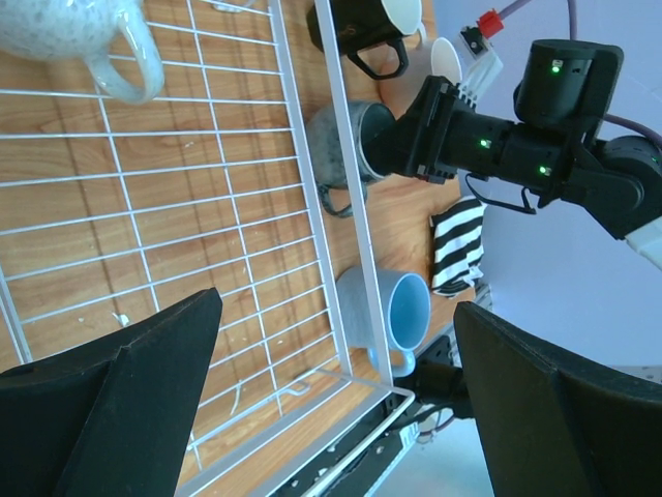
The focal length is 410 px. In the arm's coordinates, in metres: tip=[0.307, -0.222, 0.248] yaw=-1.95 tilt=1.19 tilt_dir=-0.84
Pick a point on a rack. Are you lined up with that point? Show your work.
Rack: pixel (137, 207)
Spot straight below the gripper: (113, 294)
Offset right in the image: about 0.012 m
Offset up in the image: about 0.070 m
Image right, in the arm's axes = (cos(yaw), sin(yaw)) = (cos(-1.95), sin(-1.95)) = (-0.370, -0.929)
Image up, in the arm's axes = (-sin(yaw), cos(yaw)) = (0.929, -0.370)
Move = offset right * image right + offset up * image up = 0.012 * (-0.370, -0.929) + 0.070 * (0.929, -0.370) = (0.061, -0.037) m
Goal = tip + move = (0.307, -0.222) + (0.061, -0.037) = (0.368, -0.259) m
Length of the move = sqrt(0.061^2 + (-0.037)^2) = 0.071 m
Lined up (within 0.02 m)? 0.071 >= 0.02, so no
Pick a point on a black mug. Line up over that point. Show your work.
Black mug: pixel (366, 23)
Spot straight below the gripper: (113, 294)
Offset right in the image: about 0.190 m
Offset up in the image: about 0.283 m
Image right, in the arm's axes = (cos(yaw), sin(yaw)) = (cos(-1.95), sin(-1.95)) = (-0.370, -0.929)
Image up, in the arm's axes = (-sin(yaw), cos(yaw)) = (0.929, -0.370)
Move = offset right * image right + offset up * image up = 0.190 * (-0.370, -0.929) + 0.283 * (0.929, -0.370) = (0.193, -0.281) m
Goal = tip + move = (0.307, -0.222) + (0.193, -0.281) = (0.500, -0.503) m
Length of the move = sqrt(0.193^2 + (-0.281)^2) = 0.341 m
Lined up before moving (within 0.02 m)? 0.341 >= 0.02, so no
